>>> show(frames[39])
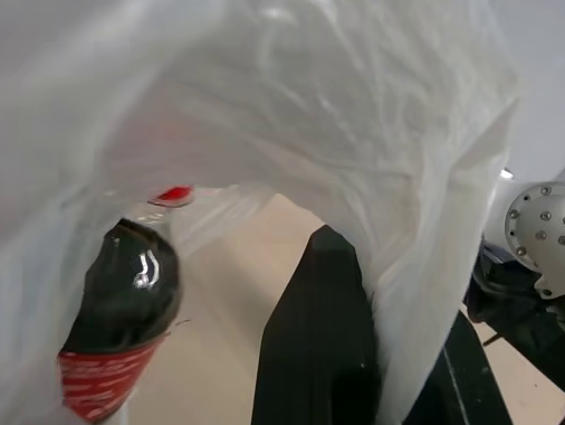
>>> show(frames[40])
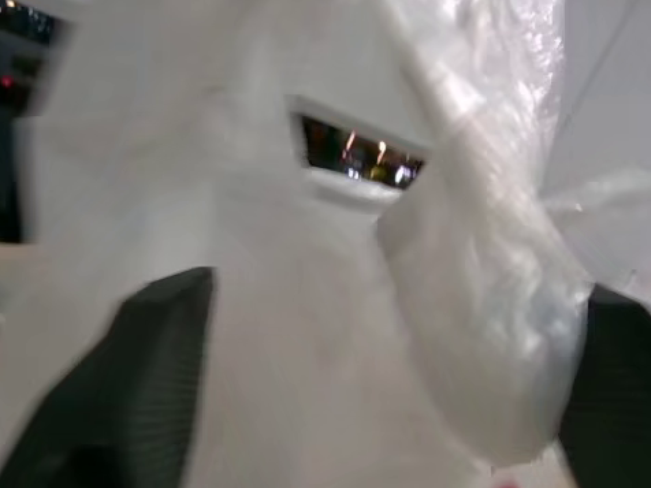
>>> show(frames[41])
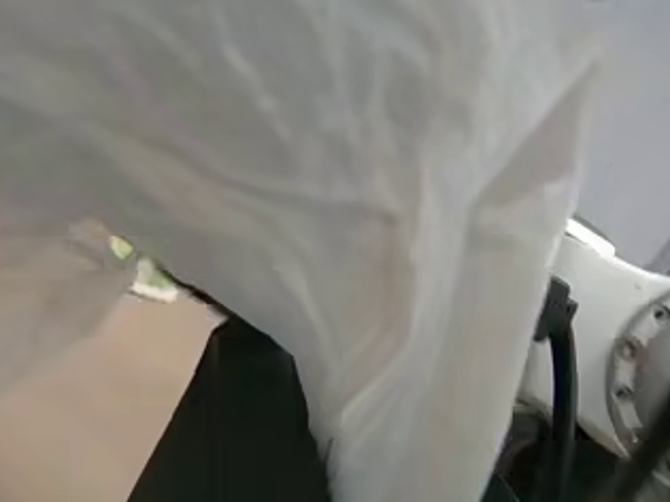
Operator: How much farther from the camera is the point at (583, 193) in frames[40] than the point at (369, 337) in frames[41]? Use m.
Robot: 0.074
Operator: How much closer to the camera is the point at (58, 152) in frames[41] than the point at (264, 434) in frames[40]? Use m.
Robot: 0.045
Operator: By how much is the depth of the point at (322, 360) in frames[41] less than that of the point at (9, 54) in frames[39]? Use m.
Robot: 0.029
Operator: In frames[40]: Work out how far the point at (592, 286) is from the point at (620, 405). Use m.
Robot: 0.016
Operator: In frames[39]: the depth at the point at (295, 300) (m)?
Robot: 0.064
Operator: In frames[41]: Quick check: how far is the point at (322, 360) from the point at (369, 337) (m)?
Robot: 0.005
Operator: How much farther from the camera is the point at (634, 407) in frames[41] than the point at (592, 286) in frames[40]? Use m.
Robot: 0.163
